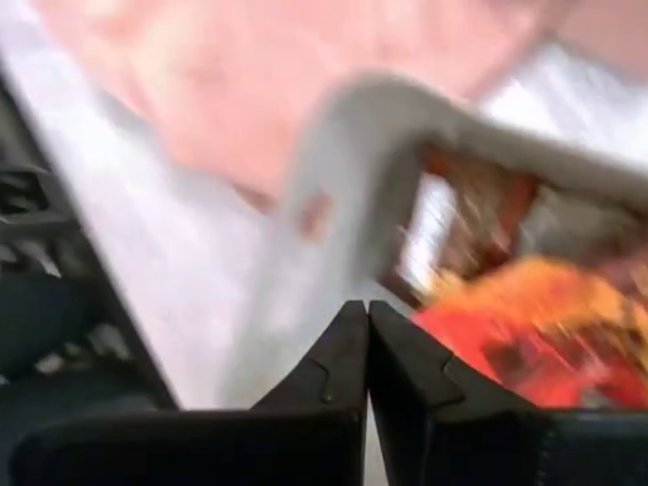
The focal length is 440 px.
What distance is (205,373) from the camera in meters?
0.26

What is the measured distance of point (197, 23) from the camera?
229 millimetres

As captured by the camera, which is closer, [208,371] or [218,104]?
[218,104]

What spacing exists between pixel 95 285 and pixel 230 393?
12.4 centimetres

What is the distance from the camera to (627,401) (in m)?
0.13

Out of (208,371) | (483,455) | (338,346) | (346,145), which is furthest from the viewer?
(208,371)

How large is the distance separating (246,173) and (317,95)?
48 millimetres

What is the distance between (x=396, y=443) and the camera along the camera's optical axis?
0.252ft

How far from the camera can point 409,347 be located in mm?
79

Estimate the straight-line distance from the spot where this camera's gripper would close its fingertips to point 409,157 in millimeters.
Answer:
97

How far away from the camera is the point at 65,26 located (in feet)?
0.82

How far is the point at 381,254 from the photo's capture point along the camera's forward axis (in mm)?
196

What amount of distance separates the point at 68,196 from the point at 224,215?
140 millimetres

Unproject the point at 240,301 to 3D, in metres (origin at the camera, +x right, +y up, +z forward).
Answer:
(-0.046, -0.033, 0.246)

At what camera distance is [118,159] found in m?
0.28

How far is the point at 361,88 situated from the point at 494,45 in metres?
0.06

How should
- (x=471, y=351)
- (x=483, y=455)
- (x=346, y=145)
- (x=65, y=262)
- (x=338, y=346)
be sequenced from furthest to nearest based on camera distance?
(x=65, y=262)
(x=346, y=145)
(x=471, y=351)
(x=338, y=346)
(x=483, y=455)

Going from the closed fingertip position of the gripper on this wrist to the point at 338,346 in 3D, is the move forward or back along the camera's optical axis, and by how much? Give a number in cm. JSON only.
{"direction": "back", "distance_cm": 3.0}

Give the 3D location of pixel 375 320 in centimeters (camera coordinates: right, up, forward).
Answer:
(1.1, -1.6, 9.2)

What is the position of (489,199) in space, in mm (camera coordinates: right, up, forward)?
(63, 17, 168)

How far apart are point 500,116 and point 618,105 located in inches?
1.59

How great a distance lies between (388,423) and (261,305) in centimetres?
16.5

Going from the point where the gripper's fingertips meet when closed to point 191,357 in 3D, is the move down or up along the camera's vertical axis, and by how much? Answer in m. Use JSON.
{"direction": "down", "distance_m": 0.050}

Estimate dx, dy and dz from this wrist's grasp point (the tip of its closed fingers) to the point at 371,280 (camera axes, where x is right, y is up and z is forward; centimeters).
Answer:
(1.1, 0.2, 9.3)

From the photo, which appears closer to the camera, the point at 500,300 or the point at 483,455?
the point at 483,455

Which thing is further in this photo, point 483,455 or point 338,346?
point 338,346

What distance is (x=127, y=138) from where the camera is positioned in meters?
0.27
